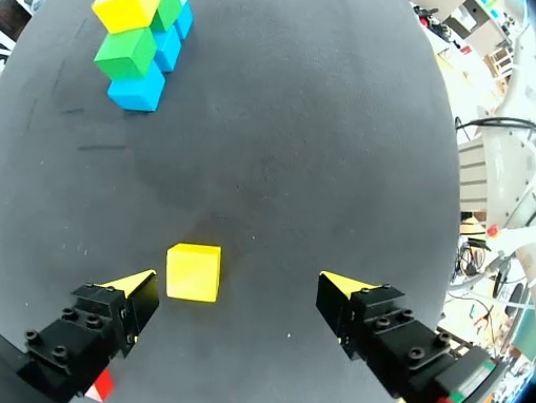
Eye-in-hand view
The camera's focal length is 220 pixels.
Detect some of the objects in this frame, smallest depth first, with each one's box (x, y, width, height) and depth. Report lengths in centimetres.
green cube: [94, 27, 62, 53]; 9.9 cm
yellow cube: [166, 244, 55, 58]; 11.4 cm
blue cube: [107, 61, 58, 51]; 13.3 cm
blue cube: [154, 28, 27, 45]; 13.5 cm

